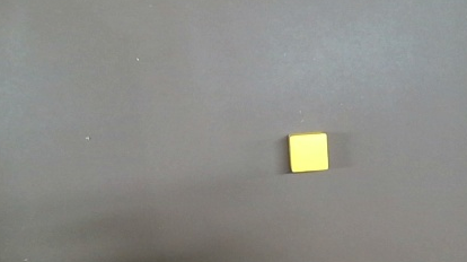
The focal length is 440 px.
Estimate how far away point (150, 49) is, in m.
0.624
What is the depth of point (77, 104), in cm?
63.9
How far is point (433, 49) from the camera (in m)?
0.618
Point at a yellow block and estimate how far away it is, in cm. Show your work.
Pixel: (308, 147)
Opposite edges: (307, 134), (310, 171)
Span in the image = sqrt((310 - 307)^2 + (171 - 134)^2) = 37 px
Physical span: about 5.1 cm
Distance = focal length * physical span / span in the image = 440 * 5.1 / 37 = 60.6 cm
